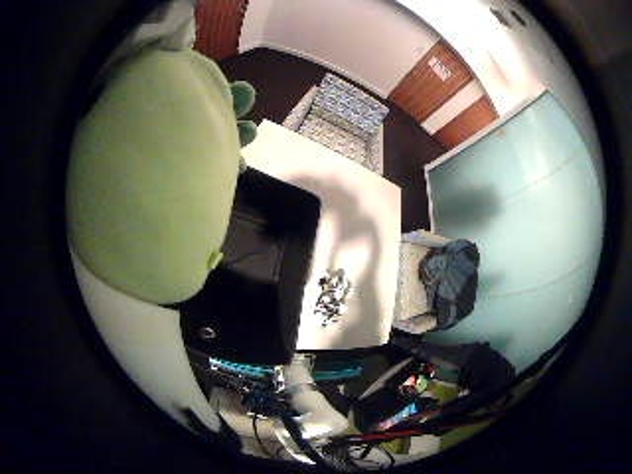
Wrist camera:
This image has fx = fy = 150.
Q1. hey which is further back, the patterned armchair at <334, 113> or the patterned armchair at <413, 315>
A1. the patterned armchair at <334, 113>

